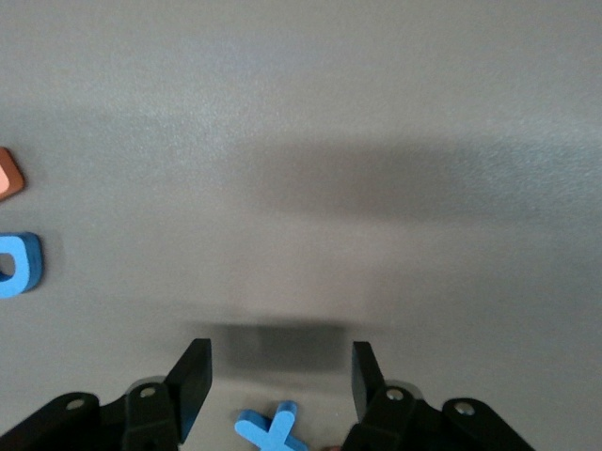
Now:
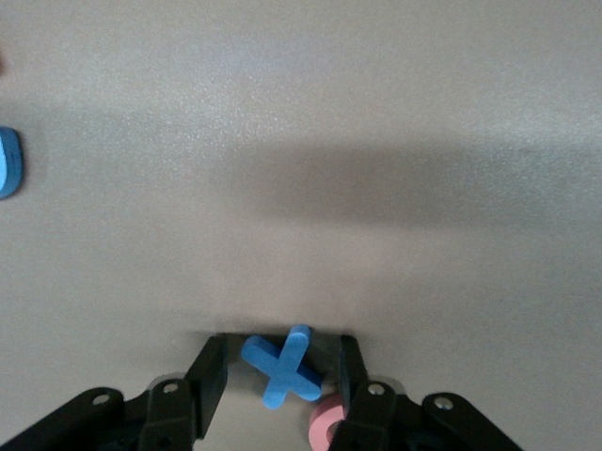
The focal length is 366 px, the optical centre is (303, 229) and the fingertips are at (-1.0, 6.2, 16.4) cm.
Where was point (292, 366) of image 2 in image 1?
[280, 439]
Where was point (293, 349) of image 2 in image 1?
[282, 423]
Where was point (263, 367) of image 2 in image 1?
[254, 440]
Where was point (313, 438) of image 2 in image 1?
out of view
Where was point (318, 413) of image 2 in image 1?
out of view
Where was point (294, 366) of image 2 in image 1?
[282, 439]
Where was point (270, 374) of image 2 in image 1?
[260, 445]
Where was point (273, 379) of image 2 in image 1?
[263, 449]
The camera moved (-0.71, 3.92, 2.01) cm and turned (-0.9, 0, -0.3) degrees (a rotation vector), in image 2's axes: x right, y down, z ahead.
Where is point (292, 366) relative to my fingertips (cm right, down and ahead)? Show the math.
Match in image 1: (280, 439)
Lens distortion: small
With the camera's turn undone = (280, 439) rotated by (0.9, 0, 0.3) degrees = (279, 431)
Shift in y = 431 - 366 = 65 px
Pixels from centre = 431 - 229 = 202 px
Depth = (focal length * move down - pixels from centre * move ahead) / shift = (366 * 3.92 - 202 * 2.01) / 65 = (1434.72 - 406.02) / 65 = 1028.7 / 65 = 15.8 cm
Right of the camera = (x - centre x) * depth / focal length = (292 - 303) * 15.8 / 366 = -0.5 cm
Down from the camera = (y - centre y) * depth / focal length = (366 - 229) * 15.8 / 366 = 5.9 cm
From the fingertips = (right, down, depth) - fingertips = (-0.5, 5.9, 15.8) - (-1.0, 6.2, 16.4) = (0.5, -0.3, -0.6) cm
Between the fingers? yes
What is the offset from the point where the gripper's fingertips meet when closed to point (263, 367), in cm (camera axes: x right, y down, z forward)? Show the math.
Match in image 1: (254, 440)
Lens distortion: small
With the camera's turn undone = (254, 440) rotated by (0.9, 0, 0.3) degrees = (253, 432)
Shift in y = 432 - 367 = 65 px
Pixels from centre = 432 - 229 = 203 px
Depth = (focal length * move down - pixels from centre * move ahead) / shift = (366 * 3.92 - 203 * 2.01) / 65 = (1434.72 - 408.03) / 65 = 1026.69 / 65 = 15.8 cm
Right of the camera = (x - centre x) * depth / focal length = (263 - 303) * 15.8 / 366 = -1.7 cm
Down from the camera = (y - centre y) * depth / focal length = (367 - 229) * 15.8 / 366 = 6.0 cm
From the fingertips = (right, down, depth) - fingertips = (-1.7, 6.0, 15.8) - (-1.0, 6.2, 16.4) = (-0.7, -0.2, -0.6) cm
Between the fingers? yes
